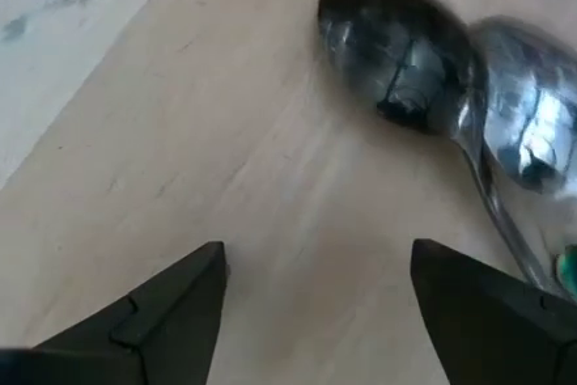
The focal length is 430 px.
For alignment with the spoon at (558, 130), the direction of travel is right.
